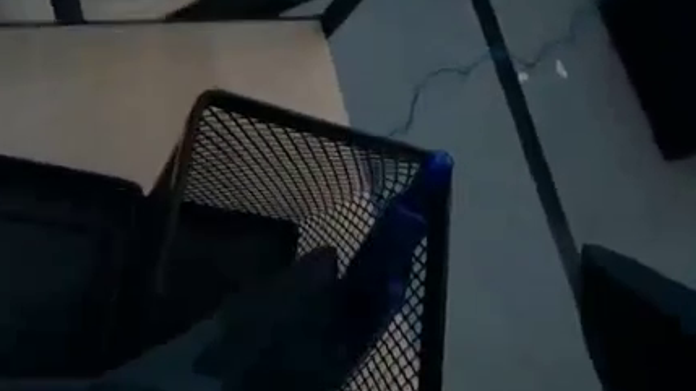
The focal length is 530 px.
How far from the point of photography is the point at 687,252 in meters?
1.633

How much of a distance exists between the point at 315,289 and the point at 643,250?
68.07 inches

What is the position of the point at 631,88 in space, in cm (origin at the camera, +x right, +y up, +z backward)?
(95.5, 36.0, -166.5)

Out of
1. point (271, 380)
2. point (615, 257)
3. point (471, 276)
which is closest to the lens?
point (271, 380)

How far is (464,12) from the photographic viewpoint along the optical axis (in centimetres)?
141.4

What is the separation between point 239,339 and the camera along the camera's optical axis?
67 mm

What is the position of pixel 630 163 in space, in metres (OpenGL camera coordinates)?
(0.901, 0.103, -1.592)

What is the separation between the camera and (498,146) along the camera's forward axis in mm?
1375

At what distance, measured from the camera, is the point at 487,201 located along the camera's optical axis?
1.323 m

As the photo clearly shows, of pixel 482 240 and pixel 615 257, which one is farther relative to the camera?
pixel 482 240

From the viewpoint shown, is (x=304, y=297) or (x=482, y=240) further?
(x=482, y=240)

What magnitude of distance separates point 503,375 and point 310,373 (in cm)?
128.5

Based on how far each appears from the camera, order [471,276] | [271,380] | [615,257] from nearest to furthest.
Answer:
1. [271,380]
2. [615,257]
3. [471,276]

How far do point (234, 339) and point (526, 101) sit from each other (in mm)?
1504

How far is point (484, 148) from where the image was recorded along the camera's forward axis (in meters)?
1.351

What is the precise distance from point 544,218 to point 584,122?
14.64 inches

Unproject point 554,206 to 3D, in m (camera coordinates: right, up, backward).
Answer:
(0.573, -0.032, -1.415)

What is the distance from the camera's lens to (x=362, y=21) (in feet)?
4.127

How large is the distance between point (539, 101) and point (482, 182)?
349 mm

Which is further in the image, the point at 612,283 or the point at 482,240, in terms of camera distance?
the point at 482,240

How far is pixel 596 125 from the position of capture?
1.557m

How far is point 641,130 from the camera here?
164.6cm

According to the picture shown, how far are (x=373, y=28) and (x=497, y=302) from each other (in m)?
0.736
